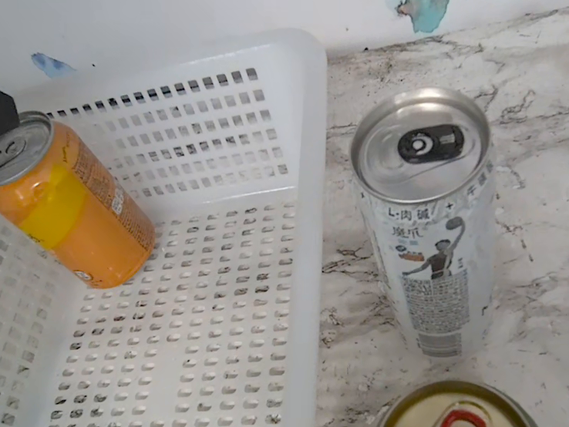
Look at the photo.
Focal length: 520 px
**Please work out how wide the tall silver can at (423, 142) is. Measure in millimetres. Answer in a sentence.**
The estimated width of the tall silver can at (423, 142) is 51 millimetres.

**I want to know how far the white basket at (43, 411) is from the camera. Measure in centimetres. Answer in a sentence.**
From the lens, the white basket at (43, 411) is about 35.4 centimetres away.

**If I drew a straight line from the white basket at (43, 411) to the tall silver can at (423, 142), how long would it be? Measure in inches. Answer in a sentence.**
The vector from the white basket at (43, 411) to the tall silver can at (423, 142) has a length of 12.0 inches.

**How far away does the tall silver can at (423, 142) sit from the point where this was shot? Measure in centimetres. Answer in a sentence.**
The depth of the tall silver can at (423, 142) is 19.9 centimetres.

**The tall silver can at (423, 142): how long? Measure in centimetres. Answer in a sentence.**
Based on the photo, the length of the tall silver can at (423, 142) is estimated at 13.5 centimetres.

